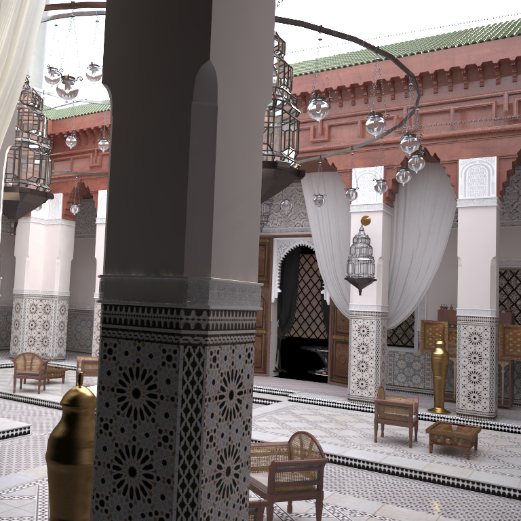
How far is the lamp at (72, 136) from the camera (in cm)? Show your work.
Endpoints: (72, 100), (73, 147)
Physical span ≈ 33.4 cm
Span in pixels = √((73 − 72)² + (147 − 100)²) = 47 px
Focal length ≈ 600 px
Distance from the camera = focal length × physical span / span in pixels = 600 × 33.4 / 47 = 426.4 cm
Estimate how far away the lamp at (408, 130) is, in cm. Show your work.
Endpoints: (412, 78), (407, 155)
Physical span ≈ 33.9 cm
Span in pixels = √((412 − 407)² + (155 − 78)²) = 77 px
Distance from the camera = focal length × physical span / span in pixels = 600 × 33.9 / 77 = 264.2 cm
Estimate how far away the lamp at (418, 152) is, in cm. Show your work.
Endpoints: (417, 107), (416, 173)
Physical span ≈ 32.7 cm
Span in pixels = √((417 − 416)² + (173 − 107)²) = 66 px
Distance from the camera = focal length × physical span / span in pixels = 600 × 32.7 / 66 = 297.3 cm
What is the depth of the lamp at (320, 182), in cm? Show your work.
Endpoints: (321, 159), (314, 204)
Physical span ≈ 31.4 cm
Span in pixels = √((321 − 314)² + (204 − 159)²) = 46 px
Distance from the camera = focal length × physical span / span in pixels = 600 × 31.4 / 46 = 409.6 cm
